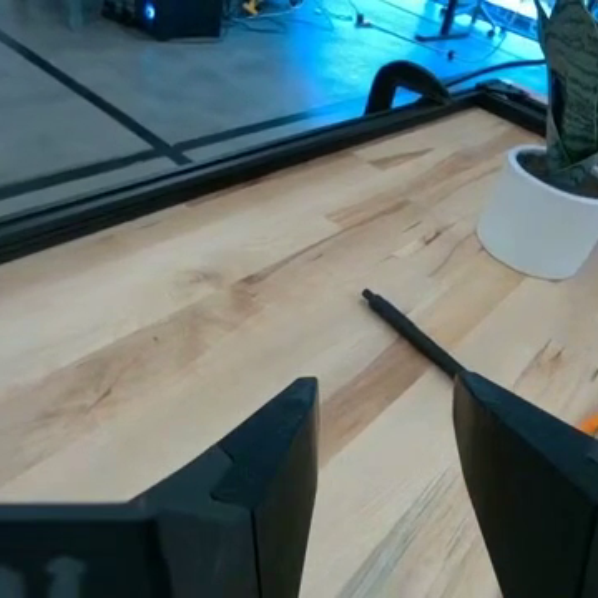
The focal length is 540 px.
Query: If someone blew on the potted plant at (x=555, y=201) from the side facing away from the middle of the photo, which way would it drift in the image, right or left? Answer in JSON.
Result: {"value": "left"}
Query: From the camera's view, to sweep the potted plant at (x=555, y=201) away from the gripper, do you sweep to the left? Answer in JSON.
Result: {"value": "no"}
